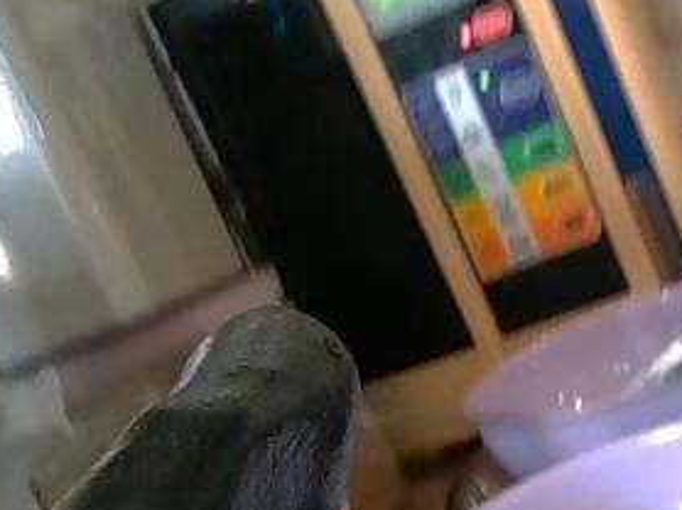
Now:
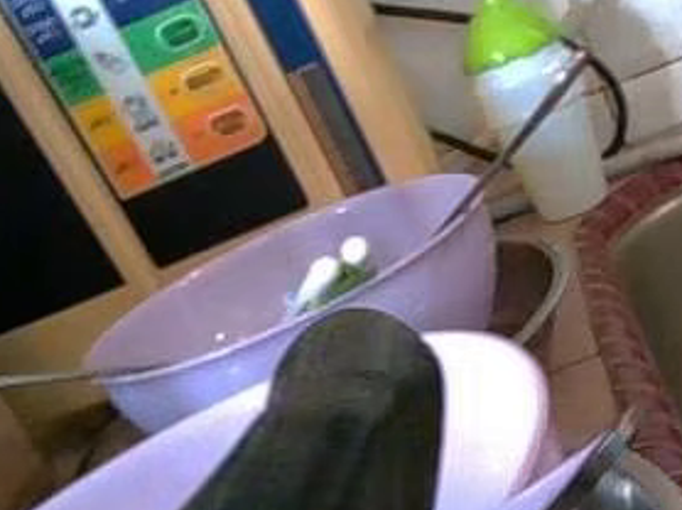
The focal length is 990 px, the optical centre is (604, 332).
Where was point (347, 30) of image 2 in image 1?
[672, 147]
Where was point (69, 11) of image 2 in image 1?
[463, 132]
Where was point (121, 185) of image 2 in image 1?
[484, 268]
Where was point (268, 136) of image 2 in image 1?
[602, 232]
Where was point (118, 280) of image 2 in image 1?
[471, 344]
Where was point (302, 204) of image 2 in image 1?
[624, 289]
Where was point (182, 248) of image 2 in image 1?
[520, 320]
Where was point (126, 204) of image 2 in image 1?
[485, 284]
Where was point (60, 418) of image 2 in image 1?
[414, 455]
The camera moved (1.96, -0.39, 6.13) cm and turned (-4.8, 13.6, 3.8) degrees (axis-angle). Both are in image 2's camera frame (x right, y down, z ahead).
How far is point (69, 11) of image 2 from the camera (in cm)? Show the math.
In image 1: (463, 132)
Lens distortion: small
Without the rotation = (463, 132) rotated by (4.8, -13.6, -3.8) degrees = (186, 46)
Parallax in x = 186 - 69 = 117 px
Pixels from centre = 186 - 604 = -418 px
Depth = (focal length * move right - pixels from centre * move ahead) / parallax = (990 * 1.96 - (-418) * 6.13) / 117 = (1940.4 - (-2562.34)) / 117 = 4502.74 / 117 = 38.5 cm
